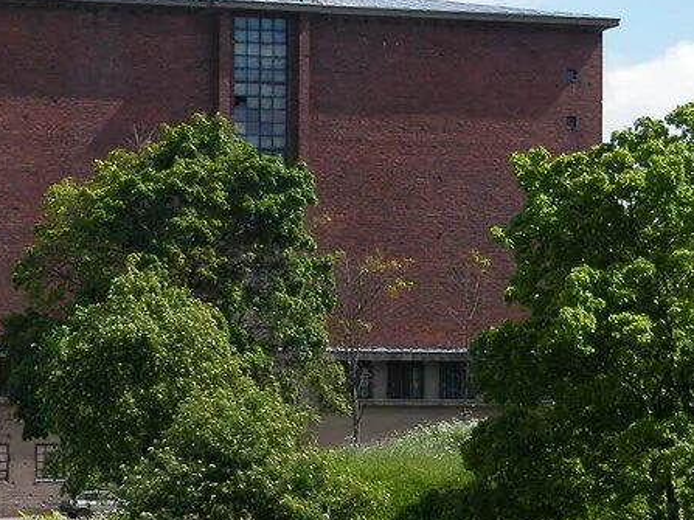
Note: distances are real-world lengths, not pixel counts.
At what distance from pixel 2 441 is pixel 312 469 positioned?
44.4 meters

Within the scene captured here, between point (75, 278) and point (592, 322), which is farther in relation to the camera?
point (75, 278)

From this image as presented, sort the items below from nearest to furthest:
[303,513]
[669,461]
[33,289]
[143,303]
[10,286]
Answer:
[669,461] → [303,513] → [143,303] → [33,289] → [10,286]

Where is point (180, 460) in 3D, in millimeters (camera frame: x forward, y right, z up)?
(32532, -2802, -3385)

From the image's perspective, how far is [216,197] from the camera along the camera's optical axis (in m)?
59.6

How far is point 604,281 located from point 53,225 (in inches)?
1422

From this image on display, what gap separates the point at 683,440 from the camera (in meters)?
25.5

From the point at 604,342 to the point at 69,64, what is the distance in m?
54.5

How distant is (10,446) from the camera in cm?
7502

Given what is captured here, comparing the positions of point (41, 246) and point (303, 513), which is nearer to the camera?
point (303, 513)

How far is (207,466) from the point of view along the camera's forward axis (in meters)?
32.2

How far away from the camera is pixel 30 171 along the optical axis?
3043 inches

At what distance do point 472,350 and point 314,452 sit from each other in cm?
562

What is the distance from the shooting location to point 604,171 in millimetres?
27797

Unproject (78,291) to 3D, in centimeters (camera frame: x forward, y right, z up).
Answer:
(5870, -820, -95)

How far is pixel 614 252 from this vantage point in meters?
27.5

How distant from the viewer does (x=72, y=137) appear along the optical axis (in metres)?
78.0

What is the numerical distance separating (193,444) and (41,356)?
81.2 feet

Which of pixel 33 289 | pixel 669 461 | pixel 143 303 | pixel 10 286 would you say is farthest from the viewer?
pixel 10 286

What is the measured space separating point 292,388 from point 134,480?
2449cm

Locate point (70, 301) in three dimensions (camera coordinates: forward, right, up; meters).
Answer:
(62.30, -8.96, -1.36)

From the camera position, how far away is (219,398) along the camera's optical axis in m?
34.1

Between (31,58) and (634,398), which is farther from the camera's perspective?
(31,58)
